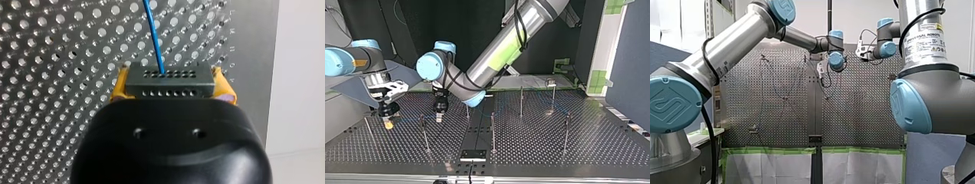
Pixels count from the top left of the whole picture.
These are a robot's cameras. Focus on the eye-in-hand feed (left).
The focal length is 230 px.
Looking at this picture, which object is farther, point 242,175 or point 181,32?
point 181,32

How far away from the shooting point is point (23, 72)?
0.903ft

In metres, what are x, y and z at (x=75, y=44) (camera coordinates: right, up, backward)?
(-0.098, 0.056, -0.261)

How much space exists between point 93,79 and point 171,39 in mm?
107

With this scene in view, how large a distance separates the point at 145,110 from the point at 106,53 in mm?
207

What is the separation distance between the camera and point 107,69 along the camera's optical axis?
0.904 feet

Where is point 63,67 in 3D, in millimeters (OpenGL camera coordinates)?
(-116, 32, -272)

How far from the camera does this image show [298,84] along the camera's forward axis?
1.081 meters

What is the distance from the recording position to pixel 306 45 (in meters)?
0.994

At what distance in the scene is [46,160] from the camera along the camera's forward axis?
1.133 ft

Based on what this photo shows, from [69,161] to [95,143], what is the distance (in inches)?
12.56

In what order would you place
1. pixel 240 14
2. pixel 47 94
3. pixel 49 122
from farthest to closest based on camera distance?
pixel 49 122
pixel 47 94
pixel 240 14

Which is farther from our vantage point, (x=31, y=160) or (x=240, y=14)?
(x=31, y=160)

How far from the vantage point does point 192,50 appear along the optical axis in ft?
0.876

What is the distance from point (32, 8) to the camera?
0.241 metres

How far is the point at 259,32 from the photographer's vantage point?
25.9cm

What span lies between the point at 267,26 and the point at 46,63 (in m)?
0.257
